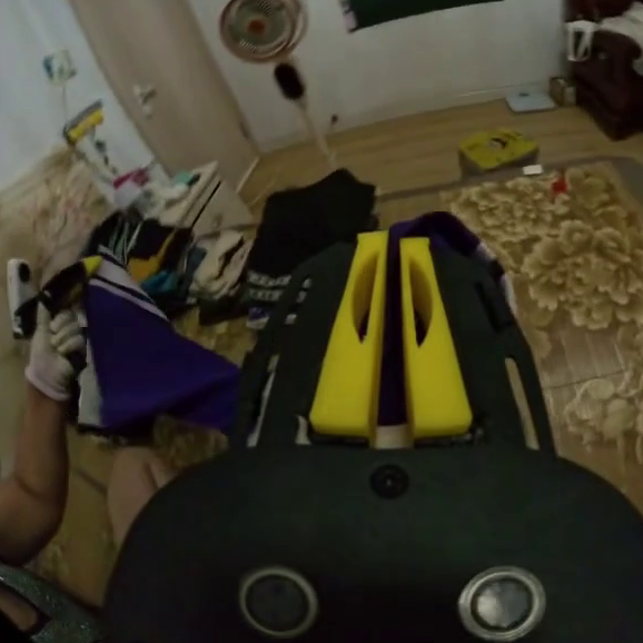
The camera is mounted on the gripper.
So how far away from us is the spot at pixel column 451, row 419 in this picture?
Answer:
6.4 centimetres
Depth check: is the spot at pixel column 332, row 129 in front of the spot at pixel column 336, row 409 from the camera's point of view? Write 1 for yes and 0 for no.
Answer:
0
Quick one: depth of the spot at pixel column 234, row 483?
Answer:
5.7 centimetres
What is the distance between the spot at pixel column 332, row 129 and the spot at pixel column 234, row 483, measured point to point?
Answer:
262.7 centimetres
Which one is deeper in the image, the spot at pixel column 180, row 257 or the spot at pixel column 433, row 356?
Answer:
The spot at pixel column 180, row 257
